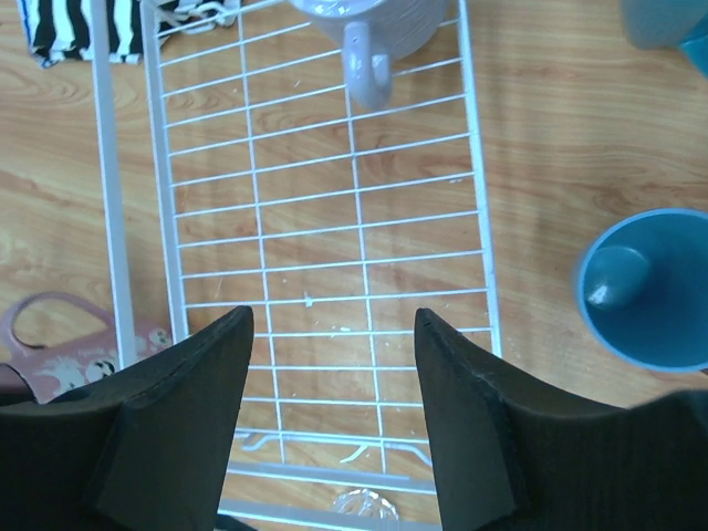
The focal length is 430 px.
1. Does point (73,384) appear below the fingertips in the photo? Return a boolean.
True.
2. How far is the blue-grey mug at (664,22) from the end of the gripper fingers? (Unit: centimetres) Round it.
26 cm.
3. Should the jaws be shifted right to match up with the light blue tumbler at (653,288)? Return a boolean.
True
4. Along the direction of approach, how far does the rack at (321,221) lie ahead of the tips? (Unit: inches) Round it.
7 in.
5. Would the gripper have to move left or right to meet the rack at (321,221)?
Left.
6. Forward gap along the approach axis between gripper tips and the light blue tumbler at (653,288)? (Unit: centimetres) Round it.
9 cm.
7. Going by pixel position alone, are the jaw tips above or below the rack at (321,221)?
Below.
